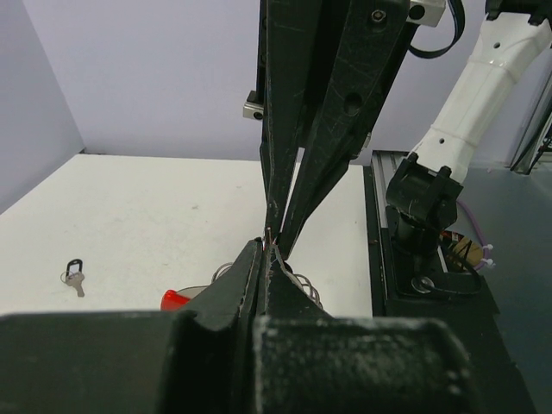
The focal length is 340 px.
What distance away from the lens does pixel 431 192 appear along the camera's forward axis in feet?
1.369

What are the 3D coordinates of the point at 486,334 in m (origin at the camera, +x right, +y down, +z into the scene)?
(0.262, 0.152, 0.413)

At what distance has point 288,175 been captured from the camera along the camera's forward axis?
159 millimetres

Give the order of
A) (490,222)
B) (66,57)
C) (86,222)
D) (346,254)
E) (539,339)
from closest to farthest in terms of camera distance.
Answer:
(539,339) → (346,254) → (490,222) → (86,222) → (66,57)

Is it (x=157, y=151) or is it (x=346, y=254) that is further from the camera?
(x=157, y=151)

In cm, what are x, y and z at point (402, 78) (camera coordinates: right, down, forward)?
(25.2, -25.9, 66.2)

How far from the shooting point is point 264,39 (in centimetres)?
15.9

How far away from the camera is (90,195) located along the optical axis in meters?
0.691

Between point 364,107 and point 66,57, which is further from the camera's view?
point 66,57

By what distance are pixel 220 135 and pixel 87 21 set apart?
1.159ft

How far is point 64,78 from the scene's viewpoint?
779 millimetres

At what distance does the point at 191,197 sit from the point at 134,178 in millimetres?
160

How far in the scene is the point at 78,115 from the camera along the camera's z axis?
833mm

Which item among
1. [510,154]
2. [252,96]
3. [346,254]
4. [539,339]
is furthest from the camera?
[510,154]

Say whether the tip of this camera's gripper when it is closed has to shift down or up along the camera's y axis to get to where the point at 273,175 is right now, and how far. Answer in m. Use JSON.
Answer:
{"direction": "up", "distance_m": 0.034}

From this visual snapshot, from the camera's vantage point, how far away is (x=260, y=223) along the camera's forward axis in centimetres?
59.9

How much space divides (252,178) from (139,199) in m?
0.231

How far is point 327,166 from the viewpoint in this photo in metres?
0.161

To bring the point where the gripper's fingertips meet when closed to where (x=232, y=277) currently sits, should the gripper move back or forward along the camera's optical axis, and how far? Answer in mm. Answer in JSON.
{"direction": "back", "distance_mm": 48}

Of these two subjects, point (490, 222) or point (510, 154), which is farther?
point (510, 154)

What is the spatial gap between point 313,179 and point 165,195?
1.880 ft

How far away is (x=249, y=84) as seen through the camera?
716 mm

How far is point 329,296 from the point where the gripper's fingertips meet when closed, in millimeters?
345

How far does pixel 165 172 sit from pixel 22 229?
28.4 cm

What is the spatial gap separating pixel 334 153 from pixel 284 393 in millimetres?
136

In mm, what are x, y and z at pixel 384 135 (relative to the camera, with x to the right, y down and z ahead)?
(241, -164, 740)

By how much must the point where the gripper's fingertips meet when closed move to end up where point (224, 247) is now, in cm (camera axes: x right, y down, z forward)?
(-7.6, 4.2, 40.5)
